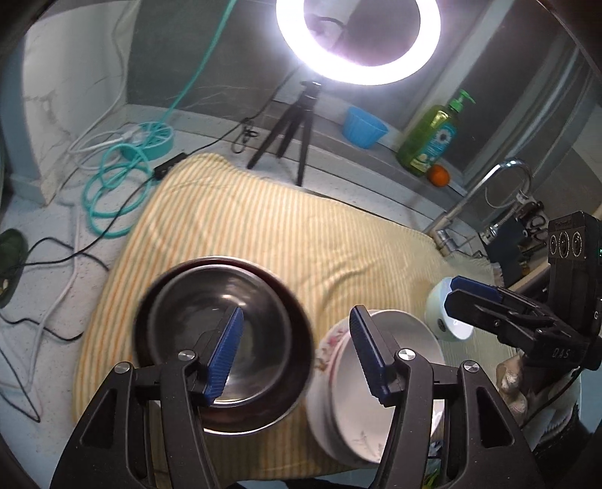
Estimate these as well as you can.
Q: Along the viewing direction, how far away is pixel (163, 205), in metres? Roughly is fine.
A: About 0.27 metres.
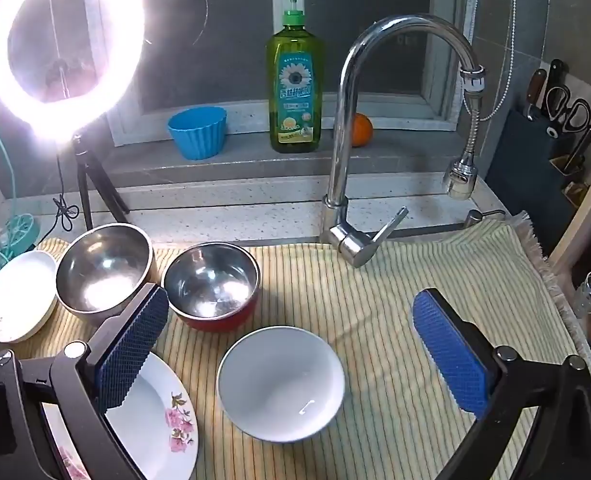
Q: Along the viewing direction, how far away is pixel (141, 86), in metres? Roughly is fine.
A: About 0.49 metres.
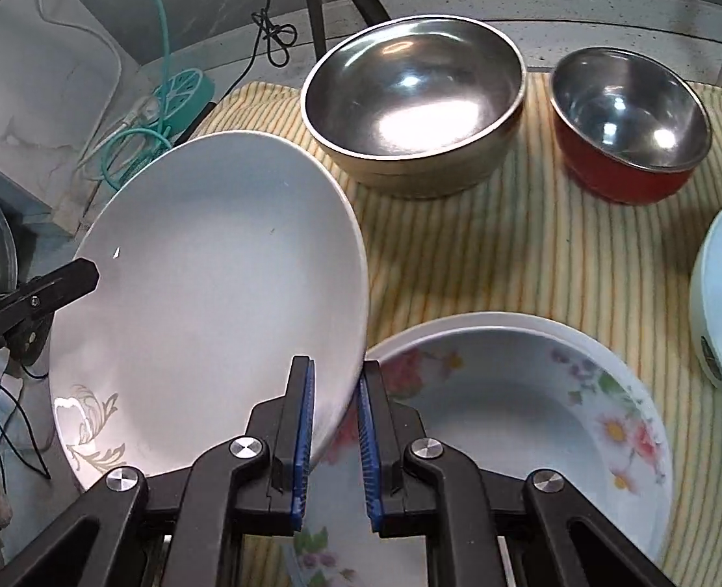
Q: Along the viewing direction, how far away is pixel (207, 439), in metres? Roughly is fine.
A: About 0.15 metres.
